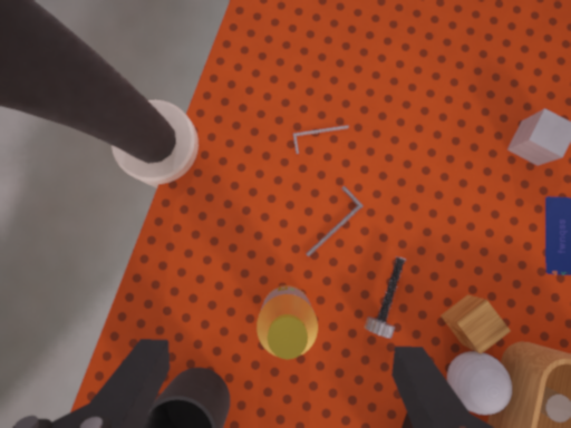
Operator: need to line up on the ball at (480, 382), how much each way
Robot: right 18.1 centimetres; down 15.5 centimetres
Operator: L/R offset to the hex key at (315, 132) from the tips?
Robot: right 3.3 centimetres
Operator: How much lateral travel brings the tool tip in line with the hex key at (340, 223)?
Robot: right 6.0 centimetres
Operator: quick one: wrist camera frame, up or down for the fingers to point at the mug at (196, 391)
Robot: down
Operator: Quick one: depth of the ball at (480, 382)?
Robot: 34.5 centimetres
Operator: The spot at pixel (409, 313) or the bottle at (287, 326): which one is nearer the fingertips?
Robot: the bottle at (287, 326)
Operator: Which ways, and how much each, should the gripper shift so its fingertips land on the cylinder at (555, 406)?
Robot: right 26.5 centimetres; down 19.0 centimetres; forward 20.0 centimetres
